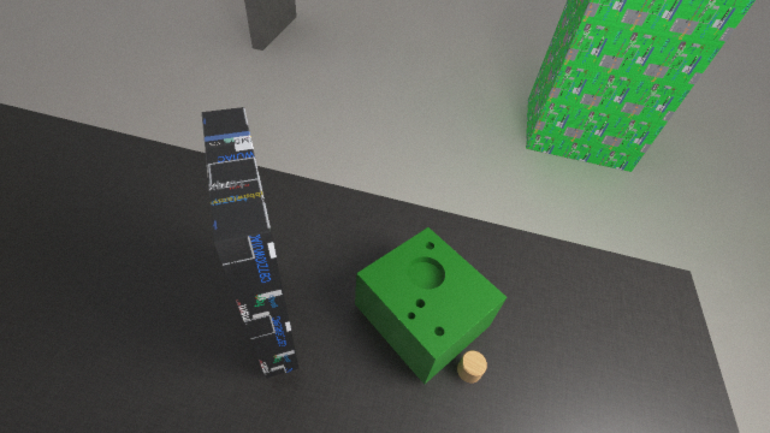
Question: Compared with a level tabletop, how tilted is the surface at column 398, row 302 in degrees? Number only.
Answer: 0

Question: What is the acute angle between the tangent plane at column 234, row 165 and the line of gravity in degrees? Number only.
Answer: 90

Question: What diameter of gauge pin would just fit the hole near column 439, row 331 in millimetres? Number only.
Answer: 12

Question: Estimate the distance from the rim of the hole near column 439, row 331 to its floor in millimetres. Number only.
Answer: 9

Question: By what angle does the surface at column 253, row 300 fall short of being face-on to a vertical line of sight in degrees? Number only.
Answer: 90

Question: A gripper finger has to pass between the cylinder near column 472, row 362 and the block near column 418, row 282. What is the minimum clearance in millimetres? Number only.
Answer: 8

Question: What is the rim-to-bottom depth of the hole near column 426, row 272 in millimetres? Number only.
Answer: 12

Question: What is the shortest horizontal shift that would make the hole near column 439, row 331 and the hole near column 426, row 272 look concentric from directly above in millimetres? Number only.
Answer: 77

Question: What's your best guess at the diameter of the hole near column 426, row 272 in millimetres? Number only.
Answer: 47

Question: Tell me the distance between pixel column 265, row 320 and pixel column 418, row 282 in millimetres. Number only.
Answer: 197

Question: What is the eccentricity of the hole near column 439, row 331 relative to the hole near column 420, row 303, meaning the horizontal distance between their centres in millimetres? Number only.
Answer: 39

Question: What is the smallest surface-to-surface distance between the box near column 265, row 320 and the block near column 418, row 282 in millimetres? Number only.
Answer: 87

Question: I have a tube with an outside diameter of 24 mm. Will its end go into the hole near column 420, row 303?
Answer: no

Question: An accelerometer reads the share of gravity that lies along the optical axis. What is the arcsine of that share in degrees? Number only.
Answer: 48

